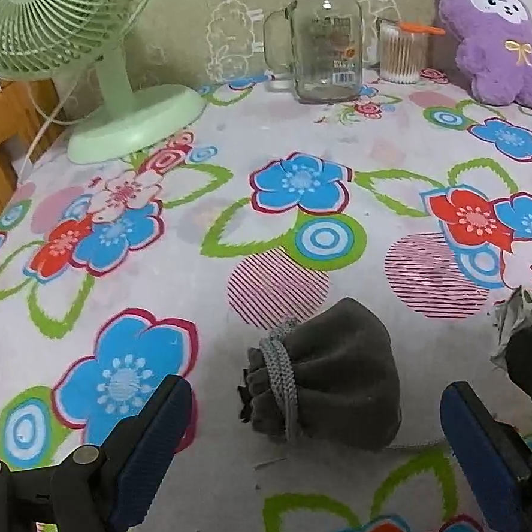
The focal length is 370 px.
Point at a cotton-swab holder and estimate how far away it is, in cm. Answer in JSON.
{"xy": [401, 51], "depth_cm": 38.4}
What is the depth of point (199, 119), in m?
0.363
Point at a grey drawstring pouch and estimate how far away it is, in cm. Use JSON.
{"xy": [335, 377], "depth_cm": 12.1}
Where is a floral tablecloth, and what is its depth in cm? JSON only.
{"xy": [310, 221], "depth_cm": 23.3}
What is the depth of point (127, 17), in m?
0.222
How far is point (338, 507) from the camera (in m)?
0.123
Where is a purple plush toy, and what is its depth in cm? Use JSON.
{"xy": [496, 38], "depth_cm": 33.1}
